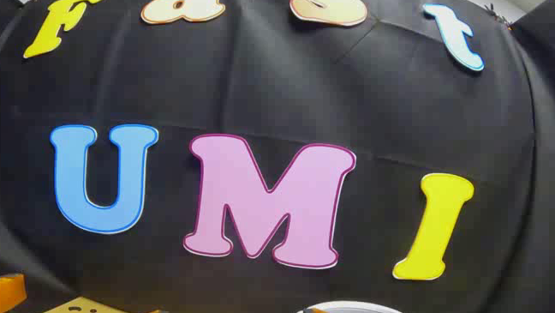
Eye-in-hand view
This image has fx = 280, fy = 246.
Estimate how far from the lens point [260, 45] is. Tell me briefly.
Point [260, 45] has a depth from the camera of 0.558 m.

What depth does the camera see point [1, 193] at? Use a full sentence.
From the viewpoint of this photo, point [1, 193] is 0.553 m away.

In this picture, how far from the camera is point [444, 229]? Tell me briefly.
The z-distance from the camera to point [444, 229] is 0.547 m.

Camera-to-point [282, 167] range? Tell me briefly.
Point [282, 167] has a depth from the camera of 0.566 m.

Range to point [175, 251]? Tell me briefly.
The depth of point [175, 251] is 0.573 m.

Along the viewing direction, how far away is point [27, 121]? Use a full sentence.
From the viewpoint of this photo, point [27, 121] is 0.548 m away.

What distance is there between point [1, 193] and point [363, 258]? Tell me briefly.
The straight-line distance between point [1, 193] and point [363, 258] is 1.129 m.

